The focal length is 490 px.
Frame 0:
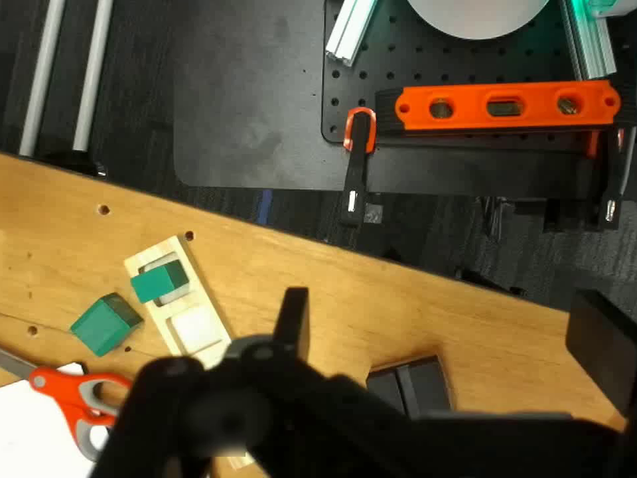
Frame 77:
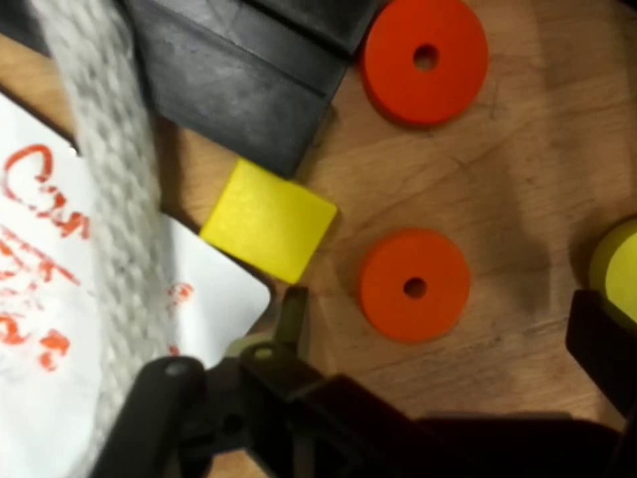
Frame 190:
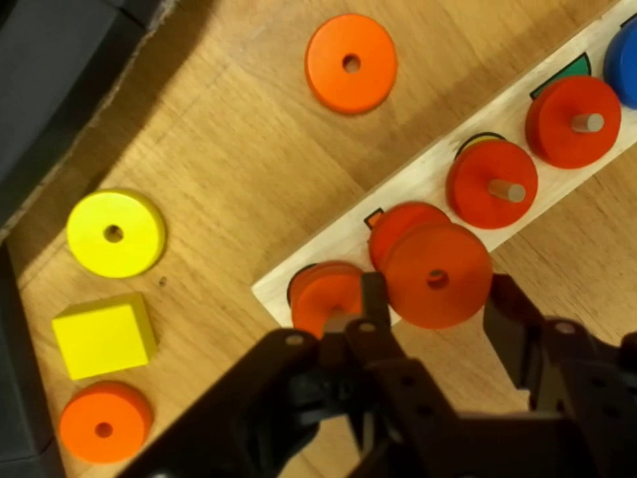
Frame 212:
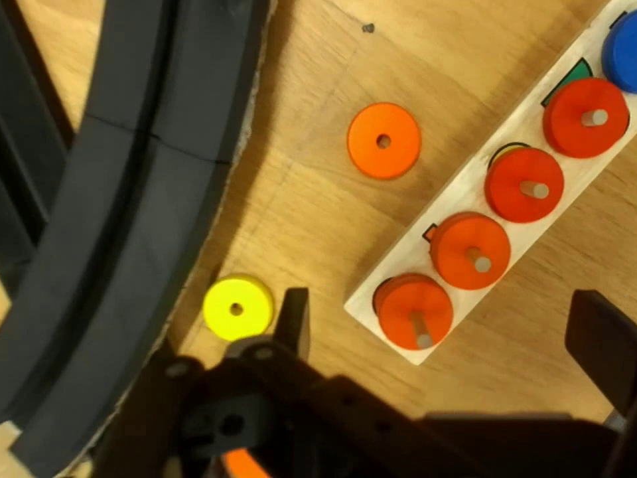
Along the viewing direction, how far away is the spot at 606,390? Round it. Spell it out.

five inches

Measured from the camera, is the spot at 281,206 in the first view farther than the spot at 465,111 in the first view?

yes

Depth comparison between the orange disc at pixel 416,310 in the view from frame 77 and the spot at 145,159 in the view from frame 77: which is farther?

the orange disc at pixel 416,310 in the view from frame 77

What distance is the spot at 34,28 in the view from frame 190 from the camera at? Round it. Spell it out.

six inches

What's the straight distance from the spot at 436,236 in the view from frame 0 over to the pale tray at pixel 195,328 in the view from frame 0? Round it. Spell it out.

forty-one inches

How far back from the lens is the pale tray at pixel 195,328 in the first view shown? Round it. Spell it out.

eighteen inches

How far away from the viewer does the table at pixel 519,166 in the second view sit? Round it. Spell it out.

six inches

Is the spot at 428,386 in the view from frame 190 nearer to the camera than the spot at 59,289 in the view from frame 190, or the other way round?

the spot at 428,386 in the view from frame 190

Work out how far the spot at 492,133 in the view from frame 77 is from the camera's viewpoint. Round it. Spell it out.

six inches

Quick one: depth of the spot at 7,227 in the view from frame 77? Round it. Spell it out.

six inches

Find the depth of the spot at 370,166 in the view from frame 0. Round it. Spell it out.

seventeen inches

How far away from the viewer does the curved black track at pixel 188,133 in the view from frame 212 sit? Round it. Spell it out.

eight inches

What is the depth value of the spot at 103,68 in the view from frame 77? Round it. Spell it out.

five inches

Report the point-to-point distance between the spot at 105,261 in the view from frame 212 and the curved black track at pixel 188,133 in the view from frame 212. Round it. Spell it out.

three inches

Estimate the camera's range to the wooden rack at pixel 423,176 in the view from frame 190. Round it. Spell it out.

eight inches

